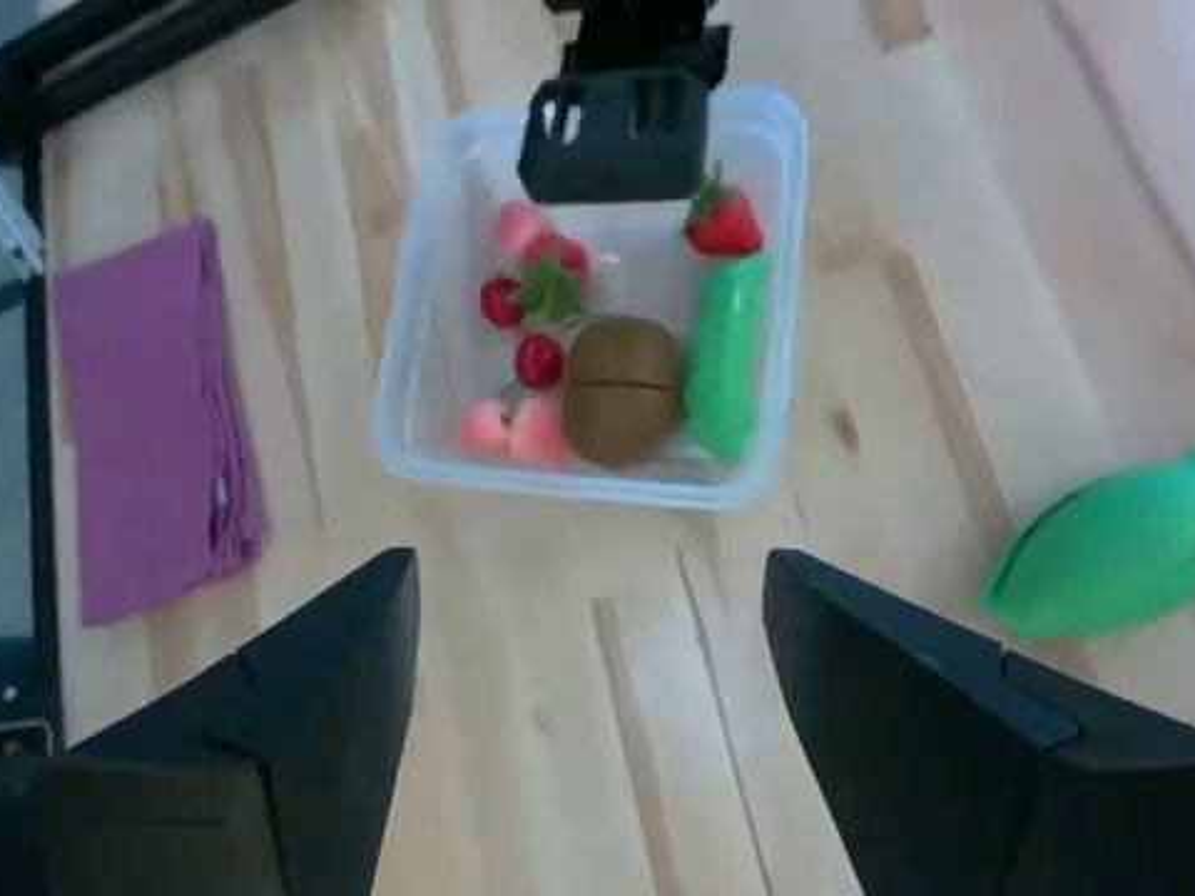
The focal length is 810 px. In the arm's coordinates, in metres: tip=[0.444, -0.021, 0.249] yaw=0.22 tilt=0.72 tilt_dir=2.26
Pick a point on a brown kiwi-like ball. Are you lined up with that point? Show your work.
Brown kiwi-like ball: pixel (626, 359)
Going straight down, the gripper lands at: (787, 634)
Offset right in the image ≈ -0.053 m
Offset up in the image ≈ 0.112 m
Image right, in the arm's axes = (cos(yaw), sin(yaw)) = (cos(0.22), sin(0.22)) = (0.976, 0.218)
Image up, in the arm's axes = (-sin(yaw), cos(yaw)) = (-0.218, 0.976)
Move = offset right · image right + offset up · image up = -0.053 · (0.976, 0.218) + 0.112 · (-0.218, 0.976) = (-0.076, 0.098) m
Target = tip + move = (0.444, -0.021) + (-0.076, 0.098) = (0.368, 0.077) m
Distance to move = √((-0.076)² + 0.098²) = 0.124 m
Lined up (within 0.02 m)? 0.124 ≥ 0.02, so no
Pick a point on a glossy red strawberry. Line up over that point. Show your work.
Glossy red strawberry: pixel (720, 225)
Going straight down, the gripper lands at: (787, 634)
Offset right in the image ≈ -0.012 m
Offset up in the image ≈ 0.176 m
Image right, in the arm's axes = (cos(yaw), sin(yaw)) = (cos(0.22), sin(0.22)) = (0.976, 0.218)
Image up, in the arm's axes = (-sin(yaw), cos(yaw)) = (-0.218, 0.976)
Move = offset right · image right + offset up · image up = -0.012 · (0.976, 0.218) + 0.176 · (-0.218, 0.976) = (-0.050, 0.169) m
Target = tip + move = (0.444, -0.021) + (-0.050, 0.169) = (0.394, 0.148) m
Distance to move = √((-0.050)² + 0.169²) = 0.176 m
Lined up to begin with (within 0.02 m)? 0.176 ≥ 0.02, so no
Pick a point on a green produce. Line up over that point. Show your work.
Green produce: pixel (730, 312)
Going straight down, the gripper lands at: (787, 634)
Offset right in the image ≈ -0.010 m
Offset up in the image ≈ 0.131 m
Image right, in the arm's axes = (cos(yaw), sin(yaw)) = (cos(0.22), sin(0.22)) = (0.976, 0.218)
Image up, in the arm's axes = (-sin(yaw), cos(yaw)) = (-0.218, 0.976)
Move = offset right · image right + offset up · image up = -0.010 · (0.976, 0.218) + 0.131 · (-0.218, 0.976) = (-0.038, 0.126) m
Target = tip + move = (0.444, -0.021) + (-0.038, 0.126) = (0.406, 0.105) m
Distance to move = √((-0.038)² + 0.126²) = 0.132 m
Lined up to begin with (within 0.02 m)? 0.132 ≥ 0.02, so no
